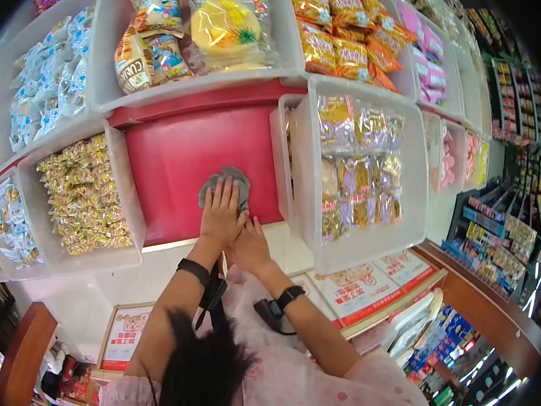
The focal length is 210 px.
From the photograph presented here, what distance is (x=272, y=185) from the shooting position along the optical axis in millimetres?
518

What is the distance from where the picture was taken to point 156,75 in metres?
0.263

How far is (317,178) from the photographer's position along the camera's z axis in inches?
11.08

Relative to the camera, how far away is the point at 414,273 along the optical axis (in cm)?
124.8

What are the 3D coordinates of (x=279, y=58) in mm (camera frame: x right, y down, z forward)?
(18, -227, 269)

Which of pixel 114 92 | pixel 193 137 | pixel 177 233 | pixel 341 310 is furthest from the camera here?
pixel 341 310

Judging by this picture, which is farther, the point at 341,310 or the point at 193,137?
the point at 341,310

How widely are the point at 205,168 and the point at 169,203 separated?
125mm

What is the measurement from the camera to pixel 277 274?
1.344 feet

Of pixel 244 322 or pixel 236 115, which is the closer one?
pixel 244 322

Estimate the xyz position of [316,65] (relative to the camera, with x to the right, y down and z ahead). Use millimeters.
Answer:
(80, -231, 287)

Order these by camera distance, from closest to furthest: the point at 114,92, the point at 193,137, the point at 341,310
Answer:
1. the point at 114,92
2. the point at 193,137
3. the point at 341,310

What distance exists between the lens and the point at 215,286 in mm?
350

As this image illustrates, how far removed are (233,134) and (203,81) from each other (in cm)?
19.0

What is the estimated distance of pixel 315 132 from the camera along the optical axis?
0.271 m

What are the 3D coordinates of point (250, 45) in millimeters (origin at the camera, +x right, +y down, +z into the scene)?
(-23, -226, 234)

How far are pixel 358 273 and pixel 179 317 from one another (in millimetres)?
1485

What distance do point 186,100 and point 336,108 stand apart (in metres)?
0.272

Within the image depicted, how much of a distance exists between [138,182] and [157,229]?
13.1 cm

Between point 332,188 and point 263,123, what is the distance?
23.0 cm

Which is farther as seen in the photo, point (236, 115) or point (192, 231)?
point (192, 231)

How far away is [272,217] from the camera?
54.4cm

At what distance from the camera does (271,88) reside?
0.379 metres
